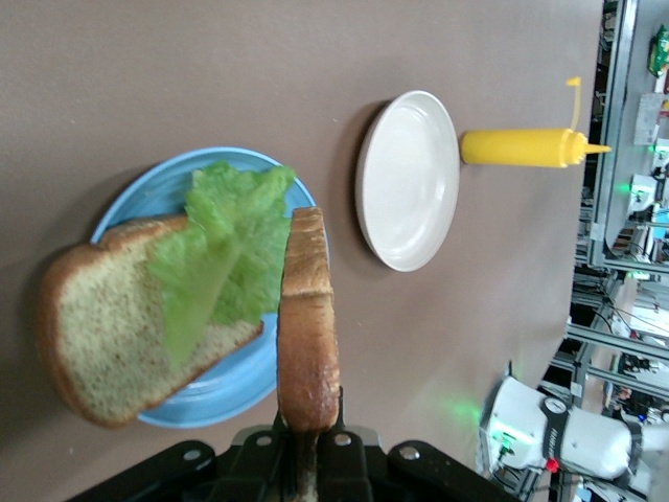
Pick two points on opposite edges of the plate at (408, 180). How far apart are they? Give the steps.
True size ≈ 20.0 cm
Edges: (402, 271), (411, 91)
Apparent size = sqrt((411 - 402)^2 + (271 - 91)^2) = 180 px
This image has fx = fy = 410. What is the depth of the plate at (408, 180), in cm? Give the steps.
Depth = focal length * true size / apparent size = 410 * 20.0 / 180 = 45.6 cm
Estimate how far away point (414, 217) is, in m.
0.513
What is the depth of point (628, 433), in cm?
79.6
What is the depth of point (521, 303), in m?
0.988
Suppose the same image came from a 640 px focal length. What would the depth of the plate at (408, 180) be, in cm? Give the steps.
Depth = focal length * true size / apparent size = 640 * 20.0 / 180 = 71.1 cm
